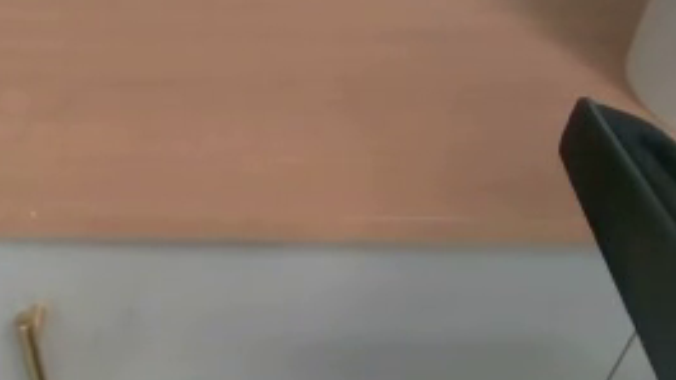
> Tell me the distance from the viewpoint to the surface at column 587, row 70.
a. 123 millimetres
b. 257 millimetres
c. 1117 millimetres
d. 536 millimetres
d
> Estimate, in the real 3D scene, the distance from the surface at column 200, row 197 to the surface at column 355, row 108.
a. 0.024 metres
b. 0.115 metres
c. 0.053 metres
b
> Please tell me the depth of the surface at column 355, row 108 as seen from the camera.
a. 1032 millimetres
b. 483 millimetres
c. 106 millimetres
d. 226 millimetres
b
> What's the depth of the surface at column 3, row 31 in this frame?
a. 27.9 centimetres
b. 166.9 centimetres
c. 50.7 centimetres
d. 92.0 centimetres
c
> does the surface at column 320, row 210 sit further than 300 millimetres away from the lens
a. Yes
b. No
a
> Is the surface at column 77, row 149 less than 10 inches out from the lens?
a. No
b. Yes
a
